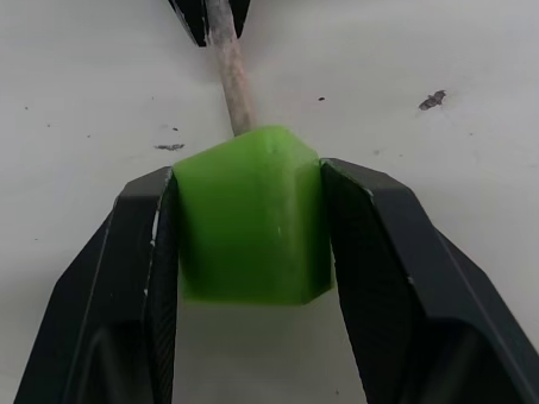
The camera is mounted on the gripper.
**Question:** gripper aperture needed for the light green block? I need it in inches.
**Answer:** 1.1 in

